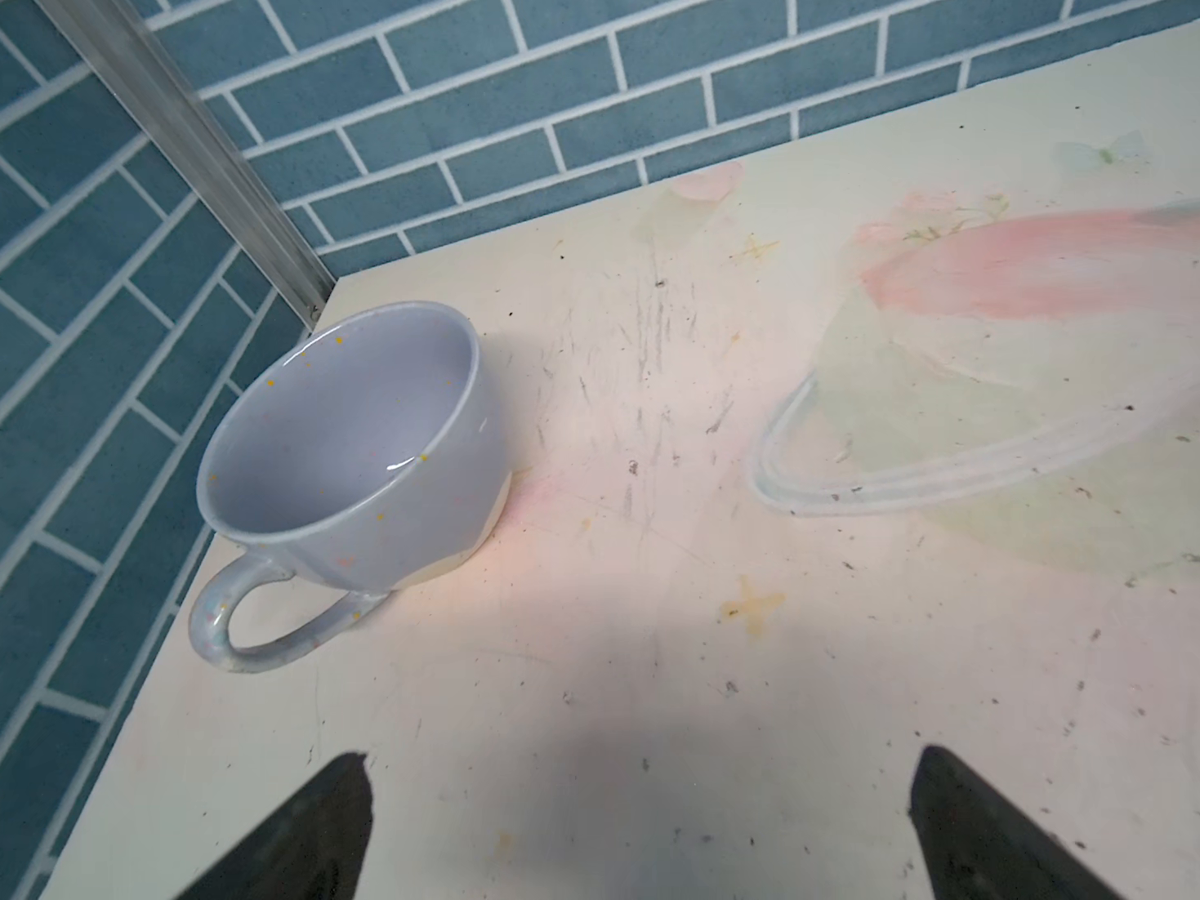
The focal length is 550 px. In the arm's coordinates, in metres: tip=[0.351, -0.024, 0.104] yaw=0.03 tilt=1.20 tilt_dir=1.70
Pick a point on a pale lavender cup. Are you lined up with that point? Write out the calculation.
Pale lavender cup: at (356, 437)
Spot straight below the gripper: (718, 825)
Offset right in the picture ≈ -0.161 m
Offset up in the picture ≈ 0.150 m
Picture right, in the arm's axes = (cos(yaw), sin(yaw)) = (cos(0.03), sin(0.03)) = (1.000, 0.030)
Picture up, in the arm's axes = (-sin(yaw), cos(yaw)) = (-0.030, 1.000)
Move = offset right × picture right + offset up × picture up = -0.161 × (1.000, 0.030) + 0.150 × (-0.030, 1.000) = (-0.166, 0.145) m
Target = tip + move = (0.351, -0.024) + (-0.166, 0.145) = (0.185, 0.121) m
Length of the move = √((-0.166)² + 0.145²) = 0.220 m
Lined up (within 0.02 m)? 0.220 ≥ 0.02, so no
